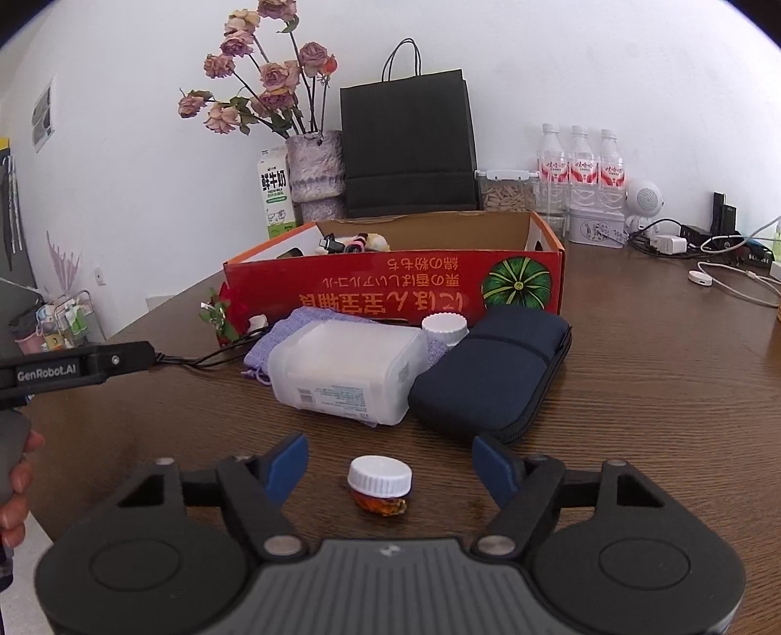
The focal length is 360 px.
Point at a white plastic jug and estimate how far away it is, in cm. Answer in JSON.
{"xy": [344, 370], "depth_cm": 20.3}
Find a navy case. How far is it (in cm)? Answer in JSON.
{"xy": [493, 376], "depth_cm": 20.3}
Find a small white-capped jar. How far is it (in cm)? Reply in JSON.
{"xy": [381, 483], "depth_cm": 15.5}
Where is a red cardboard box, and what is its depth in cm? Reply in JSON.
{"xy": [390, 286], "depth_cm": 31.3}
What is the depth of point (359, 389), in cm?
19.4
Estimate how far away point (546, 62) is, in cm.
51.6
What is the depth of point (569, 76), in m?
0.517
